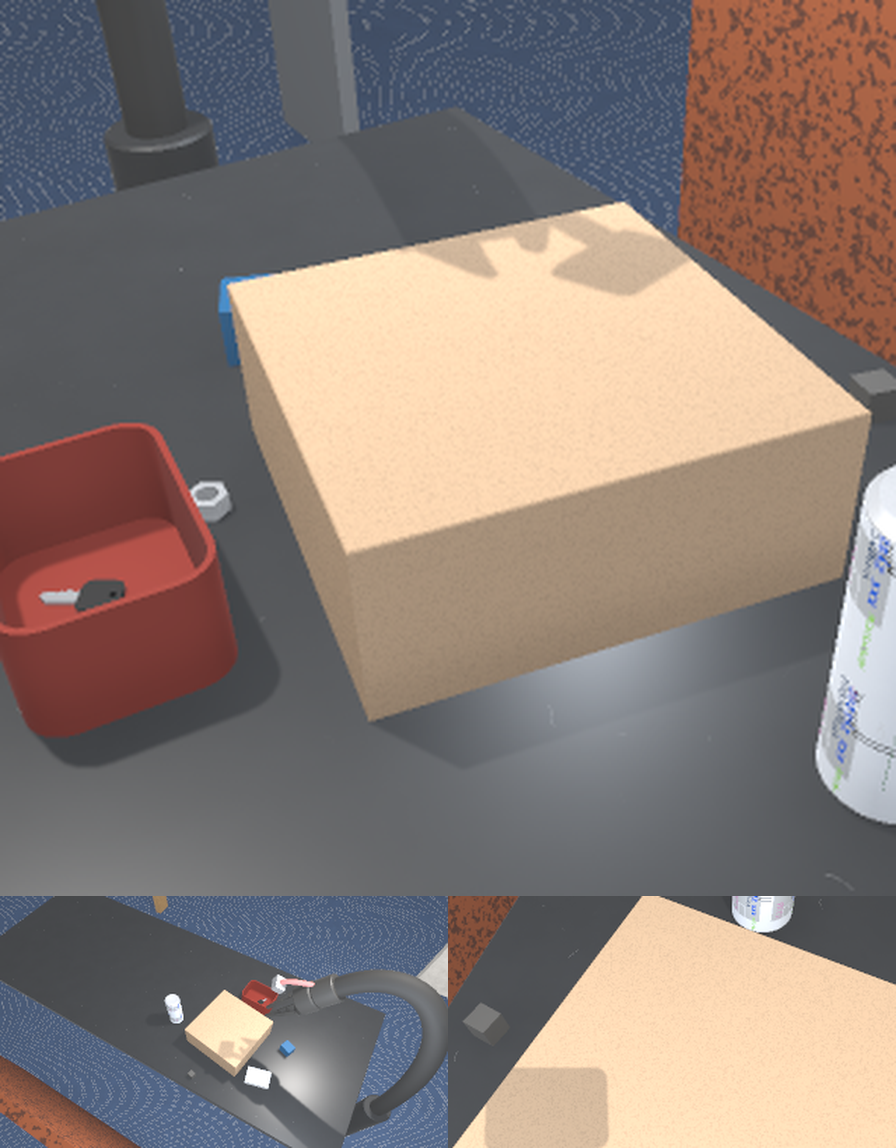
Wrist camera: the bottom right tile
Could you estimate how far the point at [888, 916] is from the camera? 0.469 metres.
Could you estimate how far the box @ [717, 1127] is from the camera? 0.278 metres.
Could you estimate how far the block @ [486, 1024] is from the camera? 0.414 metres.
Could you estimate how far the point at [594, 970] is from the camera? 0.341 metres.
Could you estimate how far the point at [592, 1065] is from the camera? 0.305 metres.
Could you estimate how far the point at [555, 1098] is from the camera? 0.296 metres.
